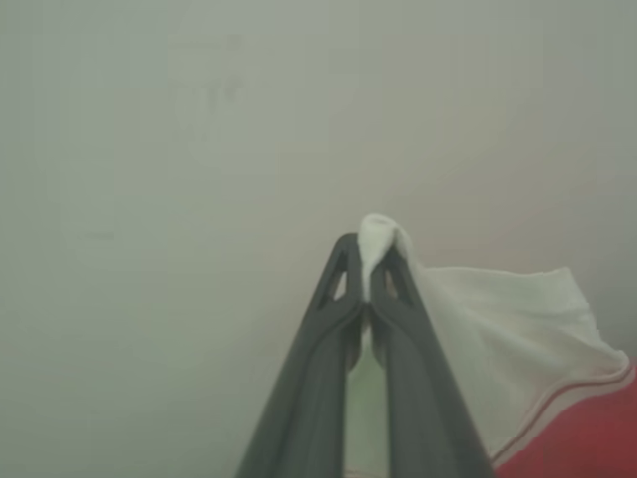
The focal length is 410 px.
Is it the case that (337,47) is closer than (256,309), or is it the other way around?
(337,47)

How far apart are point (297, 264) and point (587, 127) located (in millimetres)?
284

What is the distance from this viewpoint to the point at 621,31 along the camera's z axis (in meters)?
0.302

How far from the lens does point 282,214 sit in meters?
0.341

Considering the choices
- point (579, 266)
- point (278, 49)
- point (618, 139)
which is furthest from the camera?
point (579, 266)

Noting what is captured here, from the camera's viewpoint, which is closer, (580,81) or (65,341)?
(580,81)

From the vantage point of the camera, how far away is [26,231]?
335mm

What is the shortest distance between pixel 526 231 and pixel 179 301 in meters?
0.313

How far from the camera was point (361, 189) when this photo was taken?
1.107 feet

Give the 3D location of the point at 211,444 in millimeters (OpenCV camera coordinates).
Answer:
(-100, 194, 414)

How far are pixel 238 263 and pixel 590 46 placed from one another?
0.348 meters

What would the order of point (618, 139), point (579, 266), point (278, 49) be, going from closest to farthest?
point (278, 49) < point (618, 139) < point (579, 266)

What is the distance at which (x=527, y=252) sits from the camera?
0.370 meters

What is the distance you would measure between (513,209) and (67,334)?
0.395 metres

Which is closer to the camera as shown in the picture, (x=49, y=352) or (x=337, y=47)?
(x=337, y=47)

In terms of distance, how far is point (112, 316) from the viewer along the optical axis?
365mm

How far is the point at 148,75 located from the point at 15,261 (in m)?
0.178

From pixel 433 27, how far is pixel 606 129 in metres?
0.188

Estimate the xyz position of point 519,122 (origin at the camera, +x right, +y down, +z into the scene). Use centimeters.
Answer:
(17.0, -10.0, 32.5)

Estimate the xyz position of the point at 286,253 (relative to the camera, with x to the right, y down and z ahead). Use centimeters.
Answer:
(-2.6, 1.2, 35.3)

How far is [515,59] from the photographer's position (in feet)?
1.005

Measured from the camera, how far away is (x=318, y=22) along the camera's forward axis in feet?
0.956

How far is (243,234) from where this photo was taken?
34.5 cm
